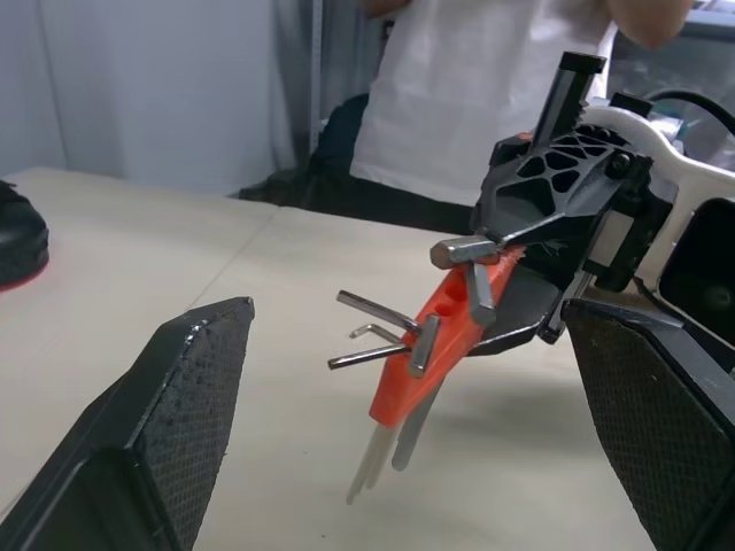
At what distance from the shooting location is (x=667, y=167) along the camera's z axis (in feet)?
0.479

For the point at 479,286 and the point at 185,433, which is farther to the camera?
the point at 479,286

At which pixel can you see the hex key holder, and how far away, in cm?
(443, 343), 10.1 cm

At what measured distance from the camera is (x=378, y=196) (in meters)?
0.780

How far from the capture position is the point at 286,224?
64.4 centimetres

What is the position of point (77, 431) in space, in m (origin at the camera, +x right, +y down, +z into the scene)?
(-0.038, 0.020, 0.059)

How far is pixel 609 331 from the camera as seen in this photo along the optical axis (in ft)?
0.275

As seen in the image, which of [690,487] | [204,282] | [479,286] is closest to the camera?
[690,487]

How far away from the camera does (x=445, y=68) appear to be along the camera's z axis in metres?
0.678

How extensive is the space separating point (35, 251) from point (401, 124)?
0.518 metres

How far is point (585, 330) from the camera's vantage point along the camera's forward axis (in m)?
0.093

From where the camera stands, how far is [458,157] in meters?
0.685

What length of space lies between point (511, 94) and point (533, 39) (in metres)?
0.078

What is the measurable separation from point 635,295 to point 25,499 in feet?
0.540

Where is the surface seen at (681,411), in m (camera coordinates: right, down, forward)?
(0.045, 0.019, 0.065)

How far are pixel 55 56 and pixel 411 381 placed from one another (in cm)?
102.5

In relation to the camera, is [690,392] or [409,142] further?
[409,142]

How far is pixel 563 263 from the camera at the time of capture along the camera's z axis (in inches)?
5.86
